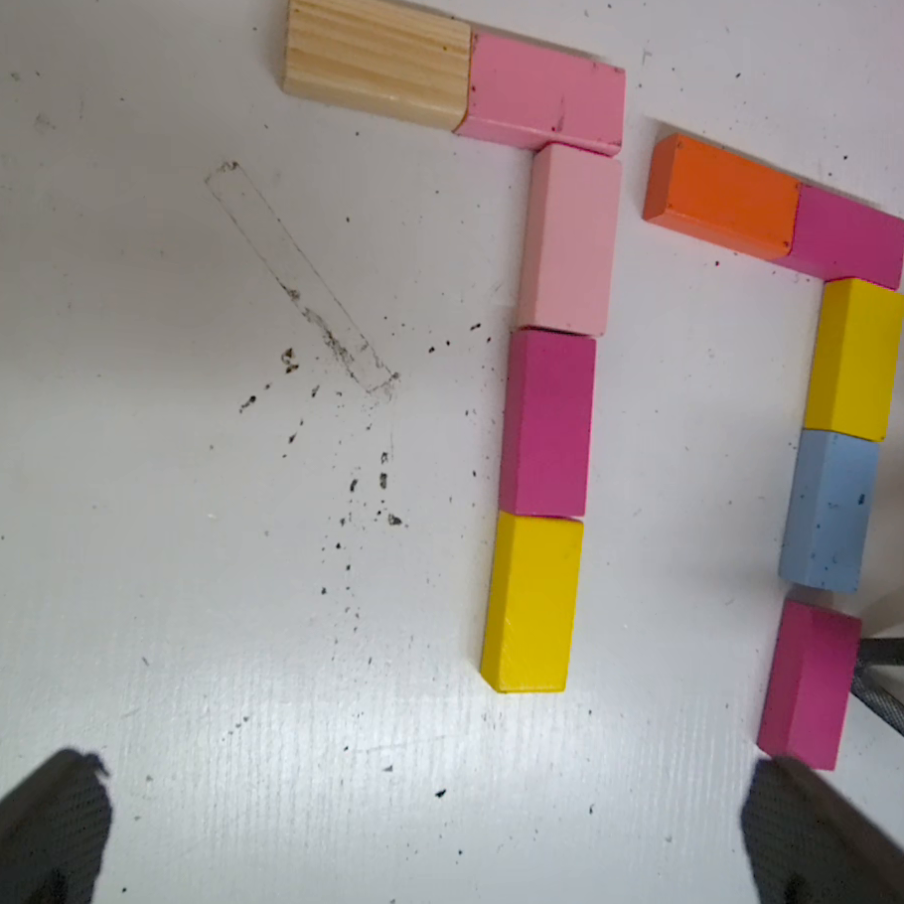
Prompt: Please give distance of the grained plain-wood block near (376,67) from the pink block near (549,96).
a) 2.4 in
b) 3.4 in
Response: a)

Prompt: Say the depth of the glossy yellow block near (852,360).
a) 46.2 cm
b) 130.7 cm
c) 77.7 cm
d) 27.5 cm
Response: d)

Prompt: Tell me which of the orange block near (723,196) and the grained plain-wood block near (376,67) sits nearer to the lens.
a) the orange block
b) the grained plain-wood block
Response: b)

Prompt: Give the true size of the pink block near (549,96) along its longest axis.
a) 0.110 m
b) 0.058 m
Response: b)

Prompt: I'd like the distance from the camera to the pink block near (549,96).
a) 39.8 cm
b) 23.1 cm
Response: b)

